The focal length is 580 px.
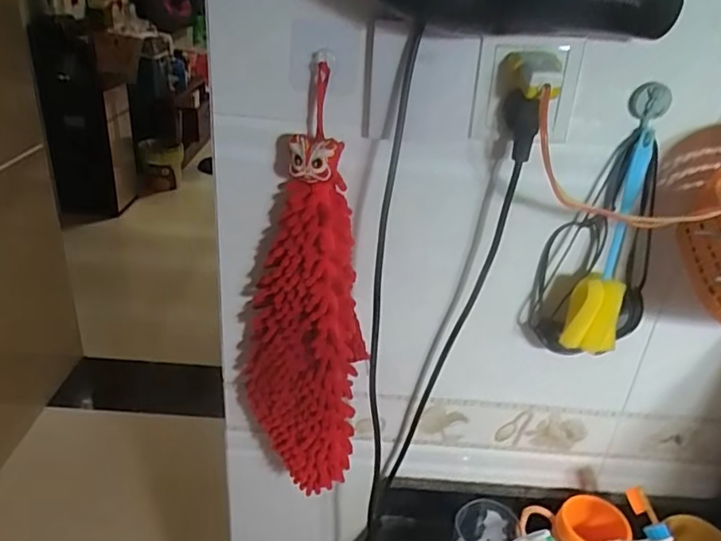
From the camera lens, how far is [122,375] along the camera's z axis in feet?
6.63

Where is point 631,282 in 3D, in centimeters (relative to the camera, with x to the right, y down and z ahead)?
(26.2, 1.2, 56.3)

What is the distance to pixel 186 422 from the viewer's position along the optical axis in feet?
6.23

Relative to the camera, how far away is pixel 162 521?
1.70 meters

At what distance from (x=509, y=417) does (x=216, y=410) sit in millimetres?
1423

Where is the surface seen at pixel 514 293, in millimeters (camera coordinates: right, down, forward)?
(156, 23, 588)

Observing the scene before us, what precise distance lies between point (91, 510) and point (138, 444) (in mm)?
227

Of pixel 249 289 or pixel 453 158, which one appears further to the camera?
pixel 249 289

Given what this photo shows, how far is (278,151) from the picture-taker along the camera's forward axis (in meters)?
0.52

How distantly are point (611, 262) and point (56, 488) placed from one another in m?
1.82

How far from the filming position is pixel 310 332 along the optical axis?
1.786 ft

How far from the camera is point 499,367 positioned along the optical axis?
636 millimetres

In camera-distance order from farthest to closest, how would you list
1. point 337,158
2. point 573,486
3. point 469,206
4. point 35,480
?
point 35,480, point 573,486, point 469,206, point 337,158

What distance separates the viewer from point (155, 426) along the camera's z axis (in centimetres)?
189.6

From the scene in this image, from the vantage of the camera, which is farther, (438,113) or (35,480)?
(35,480)

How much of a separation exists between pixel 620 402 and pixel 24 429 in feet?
6.10

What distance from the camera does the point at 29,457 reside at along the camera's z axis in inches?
71.44

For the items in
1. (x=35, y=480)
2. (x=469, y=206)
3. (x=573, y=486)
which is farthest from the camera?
(x=35, y=480)

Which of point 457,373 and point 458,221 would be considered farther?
point 457,373

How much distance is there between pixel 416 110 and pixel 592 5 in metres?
0.15

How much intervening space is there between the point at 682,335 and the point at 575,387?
122 mm

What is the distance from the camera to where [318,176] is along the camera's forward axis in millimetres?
492

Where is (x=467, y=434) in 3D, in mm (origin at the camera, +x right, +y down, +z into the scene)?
(125, 192, 680)
